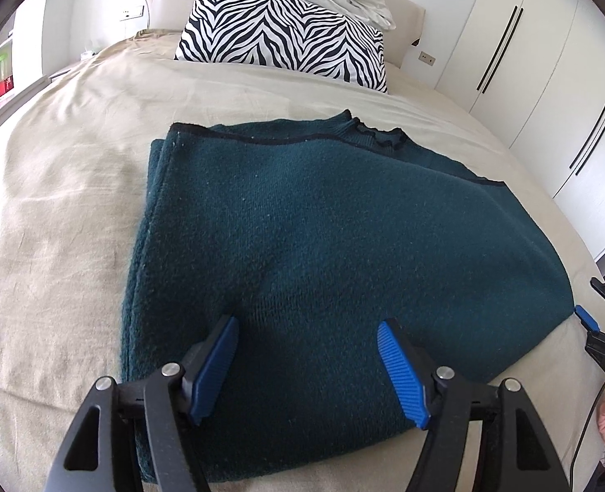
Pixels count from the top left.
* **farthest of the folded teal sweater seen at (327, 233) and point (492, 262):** Point (492, 262)
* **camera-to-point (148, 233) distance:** 0.125 meters
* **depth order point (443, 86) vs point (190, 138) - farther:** Point (443, 86)
